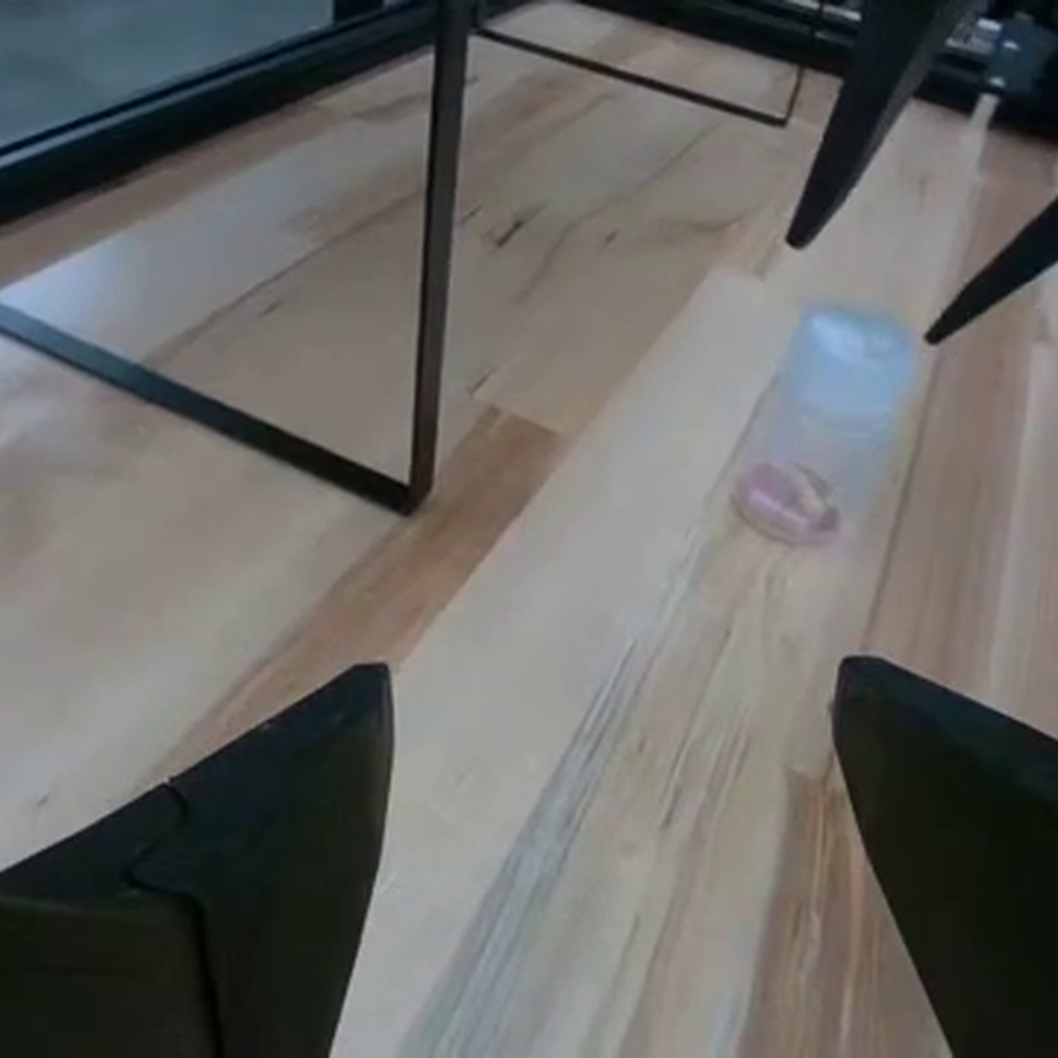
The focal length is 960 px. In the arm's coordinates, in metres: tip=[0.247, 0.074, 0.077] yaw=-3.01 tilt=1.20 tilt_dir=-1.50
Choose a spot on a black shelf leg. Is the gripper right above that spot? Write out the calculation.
Black shelf leg: pixel (433, 251)
Spot straight below the gripper: (503, 1028)
Error right in the picture ≈ -0.030 m
Error up in the picture ≈ 0.138 m
Picture right, in the arm's axes = (cos(yaw), sin(yaw)) = (cos(-3.01), sin(-3.01)) = (-0.991, -0.131)
Picture up, in the arm's axes = (-sin(yaw), cos(yaw)) = (0.131, -0.991)
Move = error right × picture right + error up × picture up = -0.030 × (-0.991, -0.131) + 0.138 × (0.131, -0.991) = (0.048, -0.133) m
Target = tip + move = (0.247, 0.074) + (0.048, -0.133) = (0.295, -0.059) m
Length of the move = √(0.048² + (-0.133)²) = 0.141 m
Lined up (within 0.02 m)? 0.141 ≥ 0.02, so no
